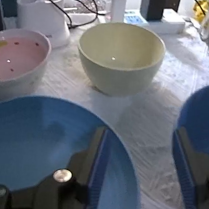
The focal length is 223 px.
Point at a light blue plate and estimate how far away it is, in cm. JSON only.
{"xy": [13, 143], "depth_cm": 20.9}
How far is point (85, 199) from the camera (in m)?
0.073
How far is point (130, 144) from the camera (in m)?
0.253
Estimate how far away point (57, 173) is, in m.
0.079
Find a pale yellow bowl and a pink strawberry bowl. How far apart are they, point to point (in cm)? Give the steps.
Pale yellow bowl: pixel (120, 56), depth ~ 35.2 cm
Pink strawberry bowl: pixel (9, 59), depth ~ 30.2 cm
Gap across the image ~ 17.0 cm
Depth gap = 35.2 - 30.2 = 5.0 cm
Total distance = sqrt(gap across the image**2 + depth gap**2) = sqrt(17.0**2 + 5.0**2) = 17.7 cm
